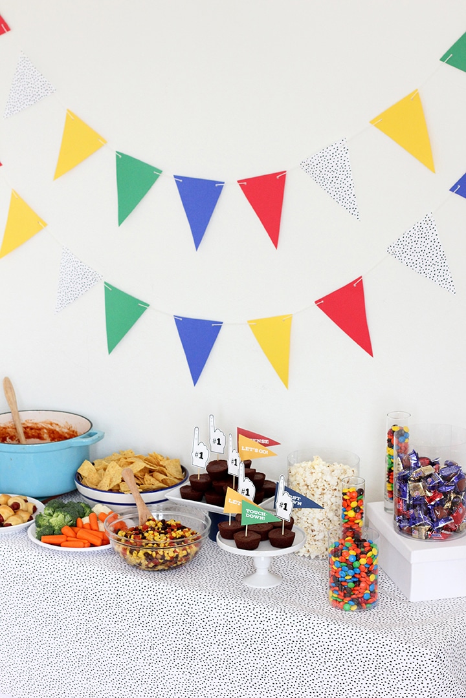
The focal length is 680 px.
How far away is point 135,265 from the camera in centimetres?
176

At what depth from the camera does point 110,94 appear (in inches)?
67.4

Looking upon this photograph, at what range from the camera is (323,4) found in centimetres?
148

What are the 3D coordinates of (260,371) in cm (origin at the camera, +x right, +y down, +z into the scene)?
(7, 5, 167)

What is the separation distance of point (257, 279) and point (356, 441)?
1.48 feet

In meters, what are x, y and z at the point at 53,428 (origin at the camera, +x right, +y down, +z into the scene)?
(-0.50, 0.22, 1.88)

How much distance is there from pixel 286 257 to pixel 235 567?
71 cm

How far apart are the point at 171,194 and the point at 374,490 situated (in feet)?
2.87

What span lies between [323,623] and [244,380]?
2.13ft

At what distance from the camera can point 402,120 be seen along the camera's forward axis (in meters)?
1.46

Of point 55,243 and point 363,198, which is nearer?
point 363,198

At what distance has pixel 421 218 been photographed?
4.87 feet

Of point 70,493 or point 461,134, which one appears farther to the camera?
point 70,493

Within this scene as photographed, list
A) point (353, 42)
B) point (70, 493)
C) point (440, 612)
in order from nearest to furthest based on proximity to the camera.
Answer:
point (440, 612) → point (353, 42) → point (70, 493)

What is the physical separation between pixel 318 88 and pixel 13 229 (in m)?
0.90

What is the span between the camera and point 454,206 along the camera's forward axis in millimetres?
1459

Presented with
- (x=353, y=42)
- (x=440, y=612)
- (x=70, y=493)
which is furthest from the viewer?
(x=70, y=493)

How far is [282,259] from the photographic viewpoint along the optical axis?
1.61 metres

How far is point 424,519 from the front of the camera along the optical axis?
130 centimetres

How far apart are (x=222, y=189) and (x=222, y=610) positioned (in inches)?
37.3

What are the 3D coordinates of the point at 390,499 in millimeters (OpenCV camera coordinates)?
(334, 320, 1440)

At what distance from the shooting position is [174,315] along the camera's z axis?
1.74m

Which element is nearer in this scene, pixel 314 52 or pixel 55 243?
pixel 314 52
